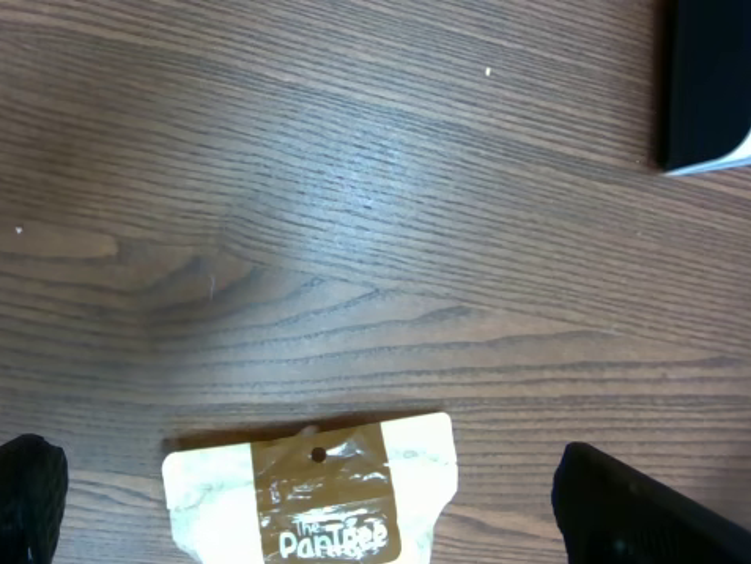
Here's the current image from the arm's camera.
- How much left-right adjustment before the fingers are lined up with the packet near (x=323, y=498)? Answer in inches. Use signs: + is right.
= 0.4
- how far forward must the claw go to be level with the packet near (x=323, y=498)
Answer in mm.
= 123
